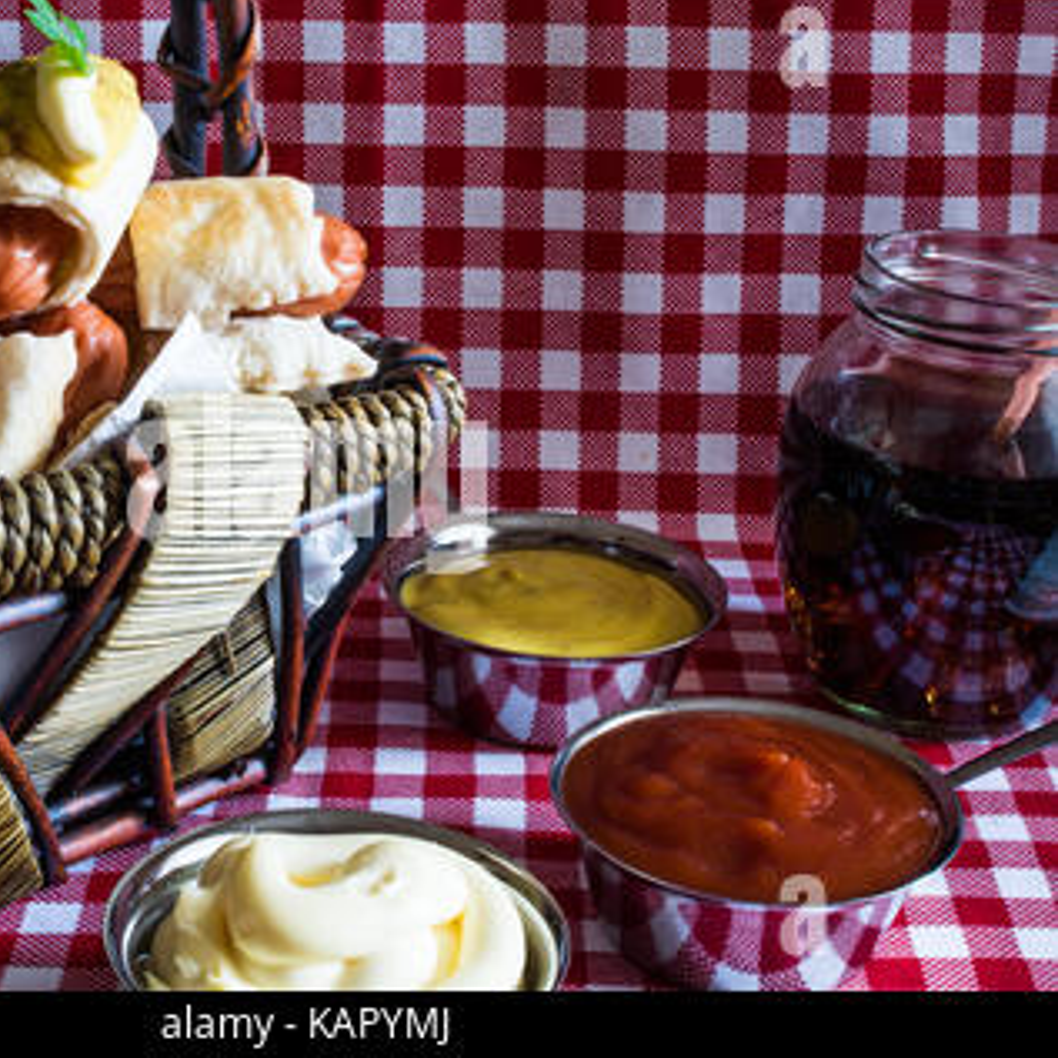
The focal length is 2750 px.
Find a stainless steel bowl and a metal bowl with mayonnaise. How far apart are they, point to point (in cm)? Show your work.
Stainless steel bowl: pixel (201, 842), depth ≈ 46.9 cm
Metal bowl with mayonnaise: pixel (332, 909), depth ≈ 43.6 cm
Offset across the image ≈ 2.3 cm
Depth offset = 46.9 − 43.6 = 3.3 cm
Total distance = √(offset across the image² + depth offset²) = √(2.3² + 3.3²) = 4.0 cm
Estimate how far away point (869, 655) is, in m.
0.555
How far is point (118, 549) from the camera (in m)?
0.455
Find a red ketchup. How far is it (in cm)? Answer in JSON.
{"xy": [752, 806], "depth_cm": 47.8}
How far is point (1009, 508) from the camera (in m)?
0.526
